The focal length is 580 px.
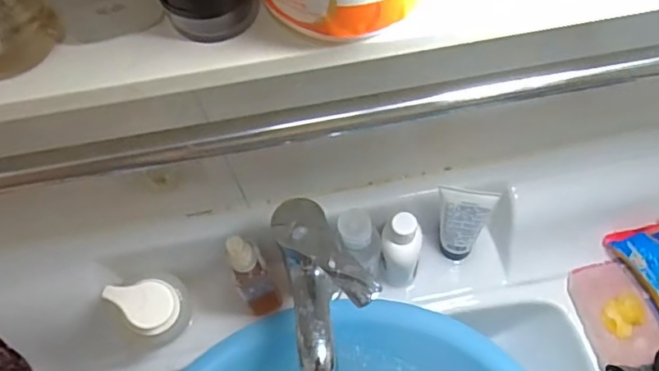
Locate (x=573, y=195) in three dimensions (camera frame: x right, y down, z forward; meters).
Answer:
(0.250, 0.010, 0.571)

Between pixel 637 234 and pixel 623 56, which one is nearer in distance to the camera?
pixel 623 56

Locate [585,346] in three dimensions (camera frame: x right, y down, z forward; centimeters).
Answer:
(25.1, 15.7, 53.7)

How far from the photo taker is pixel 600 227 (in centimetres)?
57.6

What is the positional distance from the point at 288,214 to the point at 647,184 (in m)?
0.372

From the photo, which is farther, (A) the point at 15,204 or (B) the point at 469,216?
(A) the point at 15,204

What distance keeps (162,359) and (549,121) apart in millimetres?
446

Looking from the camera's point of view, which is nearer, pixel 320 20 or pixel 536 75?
pixel 320 20

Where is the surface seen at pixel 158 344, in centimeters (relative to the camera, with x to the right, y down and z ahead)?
(-16.7, 15.8, 57.7)

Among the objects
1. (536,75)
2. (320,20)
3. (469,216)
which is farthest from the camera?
(469,216)

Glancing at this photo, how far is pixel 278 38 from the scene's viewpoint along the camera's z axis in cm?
24.5

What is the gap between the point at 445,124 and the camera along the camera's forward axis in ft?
1.774

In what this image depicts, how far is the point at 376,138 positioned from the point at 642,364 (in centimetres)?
32.8

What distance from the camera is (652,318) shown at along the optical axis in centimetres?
52.8

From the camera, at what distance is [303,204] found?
459mm

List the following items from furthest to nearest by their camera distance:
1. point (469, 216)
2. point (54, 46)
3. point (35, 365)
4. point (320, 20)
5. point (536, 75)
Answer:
point (35, 365) → point (469, 216) → point (536, 75) → point (54, 46) → point (320, 20)

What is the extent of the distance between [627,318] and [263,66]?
466mm

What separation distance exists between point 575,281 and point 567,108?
17.4 centimetres

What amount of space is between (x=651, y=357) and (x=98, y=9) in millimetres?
533

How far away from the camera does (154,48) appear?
24.7 cm

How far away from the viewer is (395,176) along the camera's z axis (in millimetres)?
557

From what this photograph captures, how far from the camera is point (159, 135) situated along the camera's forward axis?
31.4 cm

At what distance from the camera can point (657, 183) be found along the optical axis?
55.9 centimetres
